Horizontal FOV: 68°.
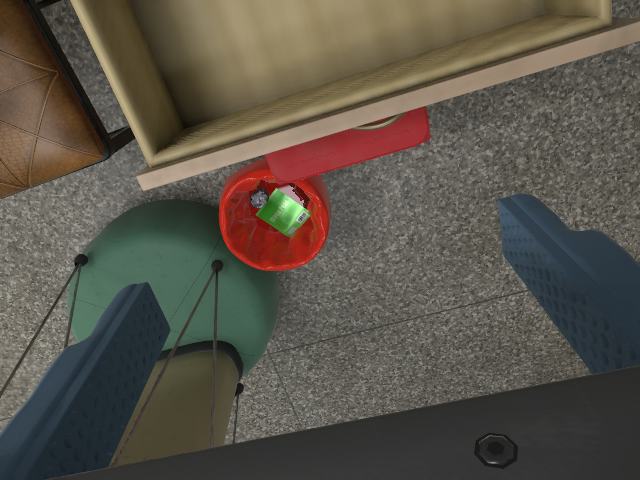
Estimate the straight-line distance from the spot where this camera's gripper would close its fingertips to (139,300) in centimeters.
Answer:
5.7

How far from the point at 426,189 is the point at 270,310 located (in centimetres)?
51.3

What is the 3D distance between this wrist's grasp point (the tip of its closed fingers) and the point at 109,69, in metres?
0.394

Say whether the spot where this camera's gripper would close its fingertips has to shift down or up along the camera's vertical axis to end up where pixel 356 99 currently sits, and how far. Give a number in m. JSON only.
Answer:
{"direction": "up", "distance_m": 0.144}

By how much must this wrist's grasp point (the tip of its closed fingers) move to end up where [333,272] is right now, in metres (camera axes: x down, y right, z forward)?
(0.084, 0.037, 1.214)

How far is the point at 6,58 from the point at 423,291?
43.77 inches

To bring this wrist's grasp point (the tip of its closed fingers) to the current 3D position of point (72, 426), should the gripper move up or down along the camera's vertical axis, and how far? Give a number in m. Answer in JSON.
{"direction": "down", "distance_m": 0.032}

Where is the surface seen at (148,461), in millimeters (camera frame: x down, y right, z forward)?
(31, -24, 67)

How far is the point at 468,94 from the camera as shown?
1.151m

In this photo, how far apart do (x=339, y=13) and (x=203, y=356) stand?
2.863 ft

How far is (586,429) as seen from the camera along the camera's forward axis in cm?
5.4

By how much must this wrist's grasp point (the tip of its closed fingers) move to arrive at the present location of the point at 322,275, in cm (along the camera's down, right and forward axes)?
(9.3, 0.6, 121.8)

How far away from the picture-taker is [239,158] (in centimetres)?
47.5

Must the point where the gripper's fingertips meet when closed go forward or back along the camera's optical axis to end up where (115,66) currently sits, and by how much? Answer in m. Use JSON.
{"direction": "forward", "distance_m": 0.299}

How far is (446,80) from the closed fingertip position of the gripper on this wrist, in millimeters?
351

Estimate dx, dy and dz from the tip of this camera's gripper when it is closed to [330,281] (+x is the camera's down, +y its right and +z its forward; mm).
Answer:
(111, 29, 1227)

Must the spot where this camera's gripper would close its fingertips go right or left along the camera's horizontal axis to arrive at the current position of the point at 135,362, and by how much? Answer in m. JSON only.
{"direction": "left", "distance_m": 0.053}

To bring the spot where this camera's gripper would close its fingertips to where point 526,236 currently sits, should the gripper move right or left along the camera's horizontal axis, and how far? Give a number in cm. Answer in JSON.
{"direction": "right", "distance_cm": 5.2}

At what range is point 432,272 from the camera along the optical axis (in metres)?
1.367

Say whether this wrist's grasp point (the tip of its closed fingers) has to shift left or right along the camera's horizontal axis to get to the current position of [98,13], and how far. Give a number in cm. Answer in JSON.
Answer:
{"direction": "left", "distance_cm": 20.8}
